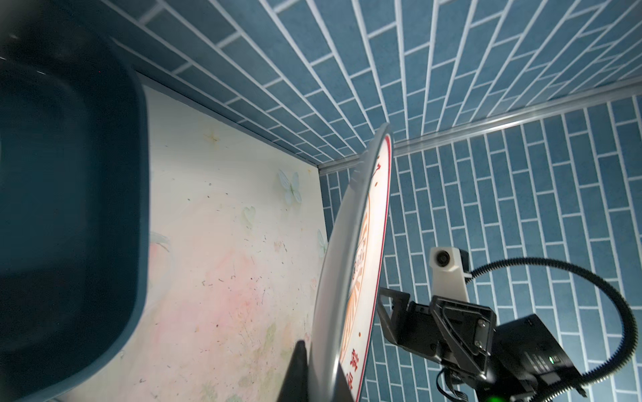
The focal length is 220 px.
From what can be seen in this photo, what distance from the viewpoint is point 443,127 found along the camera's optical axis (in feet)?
2.150

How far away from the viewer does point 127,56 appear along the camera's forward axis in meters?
0.265

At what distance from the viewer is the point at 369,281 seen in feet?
0.580

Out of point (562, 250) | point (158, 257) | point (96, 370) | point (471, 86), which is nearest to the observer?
point (96, 370)

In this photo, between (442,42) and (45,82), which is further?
(442,42)

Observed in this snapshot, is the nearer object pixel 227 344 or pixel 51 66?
pixel 51 66

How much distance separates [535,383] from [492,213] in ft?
1.734

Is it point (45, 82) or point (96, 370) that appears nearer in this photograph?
point (96, 370)

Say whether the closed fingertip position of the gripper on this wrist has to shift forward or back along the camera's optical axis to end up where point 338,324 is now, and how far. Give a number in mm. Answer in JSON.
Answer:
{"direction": "back", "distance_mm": 27}

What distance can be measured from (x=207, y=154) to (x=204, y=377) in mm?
298

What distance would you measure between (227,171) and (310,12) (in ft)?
0.800

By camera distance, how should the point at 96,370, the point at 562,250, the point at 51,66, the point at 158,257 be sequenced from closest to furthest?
the point at 96,370
the point at 51,66
the point at 158,257
the point at 562,250

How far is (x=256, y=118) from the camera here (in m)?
0.451

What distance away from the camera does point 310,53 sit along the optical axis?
0.304 meters

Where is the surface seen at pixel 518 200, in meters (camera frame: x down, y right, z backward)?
(-0.050, 0.576, -0.625)

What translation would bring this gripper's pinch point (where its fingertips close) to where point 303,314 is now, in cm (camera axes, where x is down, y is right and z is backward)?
(16.9, -2.2, -46.6)

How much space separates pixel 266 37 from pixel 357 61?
138mm

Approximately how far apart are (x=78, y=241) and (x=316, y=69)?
0.339 meters

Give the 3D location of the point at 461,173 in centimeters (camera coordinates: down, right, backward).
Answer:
(-13.0, 45.5, -68.1)

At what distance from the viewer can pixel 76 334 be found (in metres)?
0.174

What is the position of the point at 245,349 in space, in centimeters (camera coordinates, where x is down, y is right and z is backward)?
(20.0, -10.9, -37.2)

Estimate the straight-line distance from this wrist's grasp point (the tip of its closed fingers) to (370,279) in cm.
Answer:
9.6

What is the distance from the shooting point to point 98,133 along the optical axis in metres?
0.213

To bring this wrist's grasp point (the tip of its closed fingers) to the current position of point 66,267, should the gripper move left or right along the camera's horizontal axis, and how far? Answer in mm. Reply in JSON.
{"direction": "left", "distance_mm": 210}

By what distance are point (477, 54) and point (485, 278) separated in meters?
0.563

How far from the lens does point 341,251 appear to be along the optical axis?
7.4 cm

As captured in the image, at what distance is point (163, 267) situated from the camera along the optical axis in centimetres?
27.0
